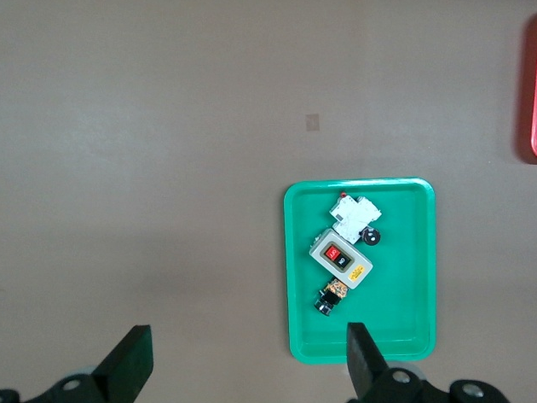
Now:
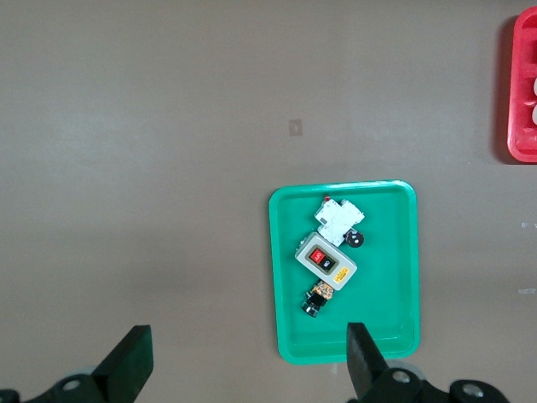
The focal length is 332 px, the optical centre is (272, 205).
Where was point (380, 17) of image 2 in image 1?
[402, 12]
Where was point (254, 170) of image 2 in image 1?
[270, 164]
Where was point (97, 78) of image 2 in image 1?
[114, 68]
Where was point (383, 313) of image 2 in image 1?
[397, 314]
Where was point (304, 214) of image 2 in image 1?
[320, 210]
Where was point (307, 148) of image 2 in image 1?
[324, 144]
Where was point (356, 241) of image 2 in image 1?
[373, 238]
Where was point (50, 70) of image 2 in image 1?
[68, 60]
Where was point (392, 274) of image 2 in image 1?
[408, 274]
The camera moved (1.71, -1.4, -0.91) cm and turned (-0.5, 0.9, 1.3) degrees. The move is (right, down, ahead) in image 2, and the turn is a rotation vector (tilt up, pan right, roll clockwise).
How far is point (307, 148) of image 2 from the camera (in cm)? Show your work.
Match in image 1: (324, 144)
Lens distortion: small
Corrected for the turn = (324, 144) rotated by (0.5, -0.9, -1.3) degrees = (317, 140)
Disparity in x = 317 - 307 = 10 px
Pixels from centre = 317 - 272 = 45 px
Depth = (focal length * move right - pixels from centre * move ahead) / disparity = (332 * 1.71 - 45 * (-0.91)) / 10 = (567.72 - (-40.95)) / 10 = 608.67 / 10 = 60.9 cm
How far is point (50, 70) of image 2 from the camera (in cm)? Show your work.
Match in image 1: (68, 60)
Lens distortion: small
Corrected for the turn = (68, 60) rotated by (0.5, -0.9, -1.3) degrees = (57, 60)
Disparity in y = 60 - 70 = -10 px
Pixels from centre = 60 - 205 = -145 px
Depth = (focal length * move down - pixels from centre * move ahead) / disparity = (332 * (-1.4) - (-145) * (-0.91)) / (-10) = (-464.8 - 131.95) / (-10) = -596.75 / (-10) = 59.7 cm
